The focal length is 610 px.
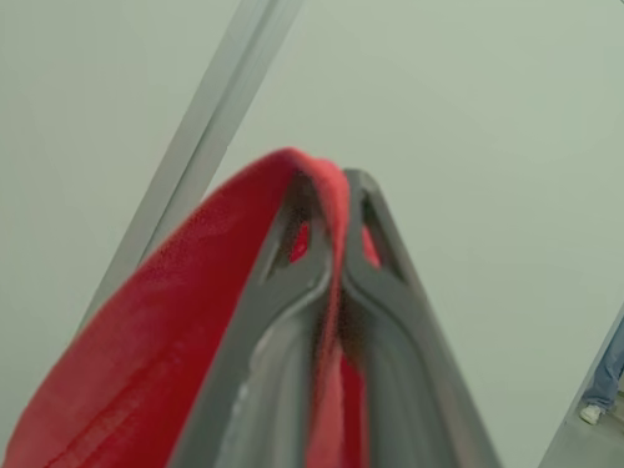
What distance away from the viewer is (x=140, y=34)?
61.4cm

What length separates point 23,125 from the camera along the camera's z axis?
0.59 m

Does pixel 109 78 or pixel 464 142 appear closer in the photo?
pixel 109 78

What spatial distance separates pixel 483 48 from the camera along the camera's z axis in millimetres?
852

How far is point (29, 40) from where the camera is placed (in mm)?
567

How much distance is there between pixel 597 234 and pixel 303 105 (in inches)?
26.87

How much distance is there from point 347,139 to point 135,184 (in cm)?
27.9

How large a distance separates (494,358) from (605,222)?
0.33 m

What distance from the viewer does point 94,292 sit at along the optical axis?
692 millimetres

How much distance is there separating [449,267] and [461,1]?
406 millimetres

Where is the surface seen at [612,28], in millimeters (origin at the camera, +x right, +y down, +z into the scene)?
(494, -339, 973)

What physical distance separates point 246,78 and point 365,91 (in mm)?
171

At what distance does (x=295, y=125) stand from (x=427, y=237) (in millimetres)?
297

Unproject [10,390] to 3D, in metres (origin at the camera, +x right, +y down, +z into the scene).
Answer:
(-0.331, 0.170, 0.686)

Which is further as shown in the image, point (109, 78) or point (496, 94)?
point (496, 94)

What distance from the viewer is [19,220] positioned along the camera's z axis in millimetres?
626

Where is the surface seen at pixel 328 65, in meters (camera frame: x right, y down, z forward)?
(0.020, -0.211, 0.742)

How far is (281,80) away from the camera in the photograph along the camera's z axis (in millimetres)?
718

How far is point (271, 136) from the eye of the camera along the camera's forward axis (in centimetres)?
72.9

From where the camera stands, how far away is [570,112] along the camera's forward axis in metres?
0.99

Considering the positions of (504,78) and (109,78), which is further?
(504,78)
